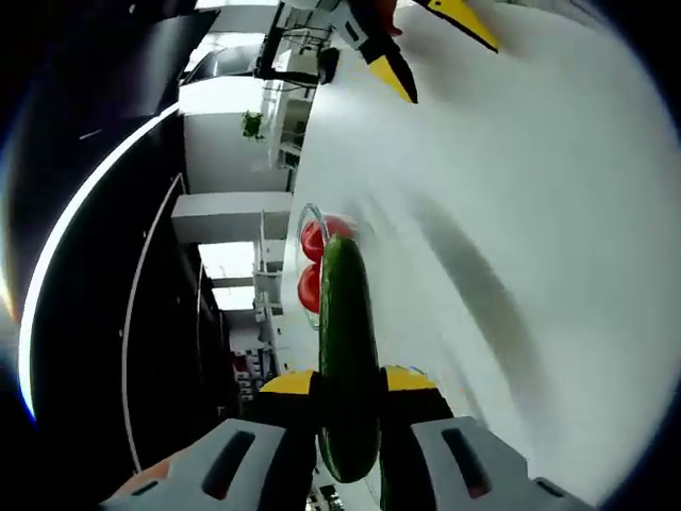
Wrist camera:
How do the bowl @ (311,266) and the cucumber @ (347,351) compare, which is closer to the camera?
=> The cucumber is the nearer one.
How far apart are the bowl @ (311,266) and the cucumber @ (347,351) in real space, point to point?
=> Roughly 21.0 cm.
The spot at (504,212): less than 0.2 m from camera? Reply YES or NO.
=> YES
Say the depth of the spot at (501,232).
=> It's 11.6 cm away.
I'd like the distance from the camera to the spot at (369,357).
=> It's roughly 10.3 cm from the lens.
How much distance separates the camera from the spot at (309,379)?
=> Approximately 9.1 cm.
